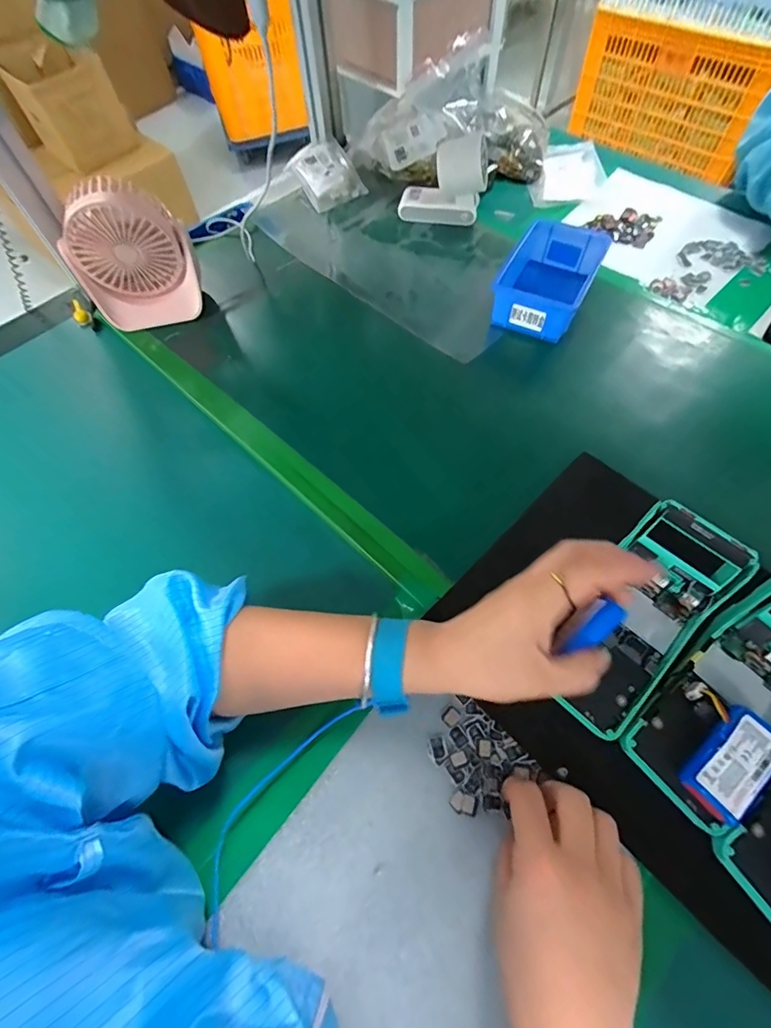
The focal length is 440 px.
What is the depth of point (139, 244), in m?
0.483
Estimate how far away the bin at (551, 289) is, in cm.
53.2
